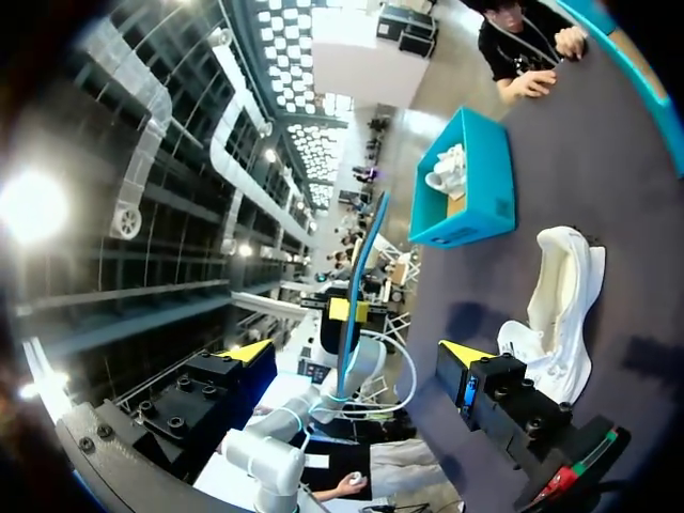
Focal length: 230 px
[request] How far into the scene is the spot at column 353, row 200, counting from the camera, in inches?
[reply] 289.6 inches.
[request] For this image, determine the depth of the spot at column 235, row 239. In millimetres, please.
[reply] 6102 millimetres.
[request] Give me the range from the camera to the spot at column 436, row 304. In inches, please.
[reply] 29.7 inches.
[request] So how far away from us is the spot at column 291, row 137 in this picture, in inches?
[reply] 268.7 inches.
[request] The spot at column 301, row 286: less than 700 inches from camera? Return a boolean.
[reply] True
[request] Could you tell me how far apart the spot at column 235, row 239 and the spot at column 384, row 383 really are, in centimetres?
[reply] 564.0 centimetres.
